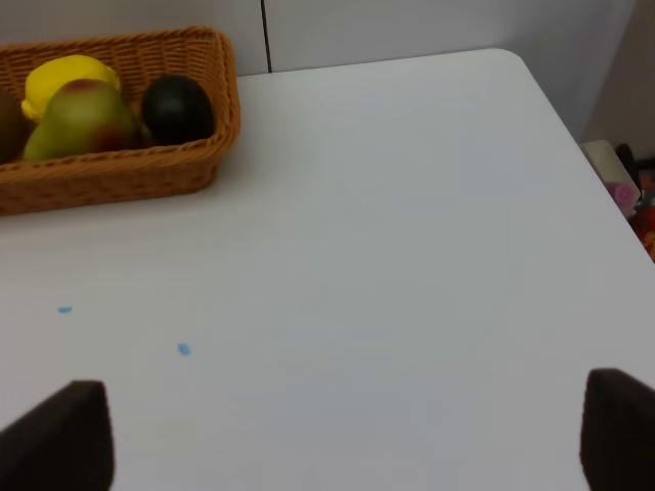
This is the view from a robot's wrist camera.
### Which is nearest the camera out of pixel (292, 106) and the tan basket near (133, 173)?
the tan basket near (133, 173)

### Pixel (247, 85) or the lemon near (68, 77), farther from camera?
pixel (247, 85)

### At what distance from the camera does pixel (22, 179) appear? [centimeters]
47.6 centimeters

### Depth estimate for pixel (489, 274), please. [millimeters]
488 millimeters

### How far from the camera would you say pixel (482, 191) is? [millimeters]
554 millimeters

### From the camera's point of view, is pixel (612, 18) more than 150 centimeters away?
nope

